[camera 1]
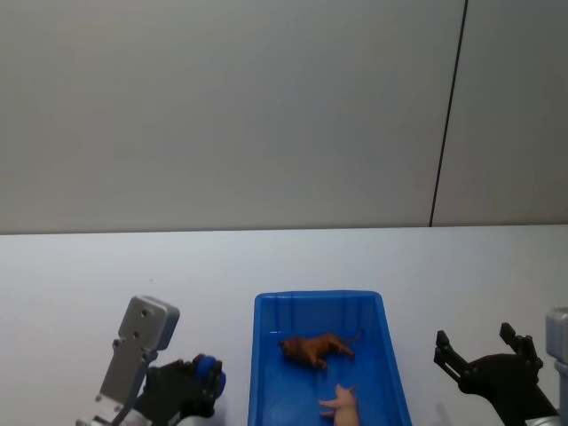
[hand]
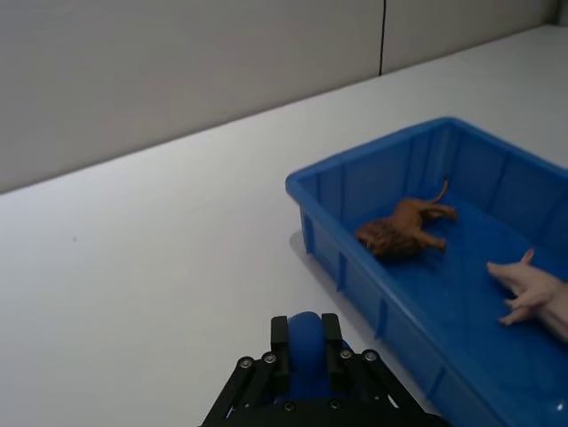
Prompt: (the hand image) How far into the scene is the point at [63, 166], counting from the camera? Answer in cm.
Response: The range from the camera to the point at [63, 166] is 42.6 cm.

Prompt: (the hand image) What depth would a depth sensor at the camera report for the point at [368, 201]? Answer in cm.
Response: The estimated depth of the point at [368, 201] from the camera is 30.9 cm.

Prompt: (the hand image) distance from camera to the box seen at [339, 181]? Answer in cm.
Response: The photo places the box seen at [339, 181] at a depth of 27.8 cm.

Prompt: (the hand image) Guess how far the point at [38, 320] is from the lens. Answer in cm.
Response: The point at [38, 320] appears at a camera distance of 26.8 cm.

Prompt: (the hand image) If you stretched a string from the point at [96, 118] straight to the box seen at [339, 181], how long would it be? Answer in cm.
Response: The straight-line distance between the point at [96, 118] and the box seen at [339, 181] is 31.4 cm.

